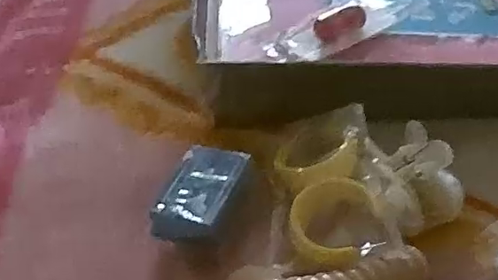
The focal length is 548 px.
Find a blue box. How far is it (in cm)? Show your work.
Position in the image: (201, 191)
Endpoints: (173, 243), (229, 151)
Size in pixels = sqrt((229 - 173)**2 + (243 - 151)**2) = 108 px
Actual size ~ 4.5 cm
Depth = focal length * actual size / size in pixels = 548 * 4.5 / 108 = 22.8 cm
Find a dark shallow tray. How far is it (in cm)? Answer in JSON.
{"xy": [449, 90], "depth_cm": 25.5}
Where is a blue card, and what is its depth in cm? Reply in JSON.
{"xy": [417, 3], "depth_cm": 33.5}
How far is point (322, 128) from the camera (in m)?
0.243
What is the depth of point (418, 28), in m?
0.320
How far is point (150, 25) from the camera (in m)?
0.331
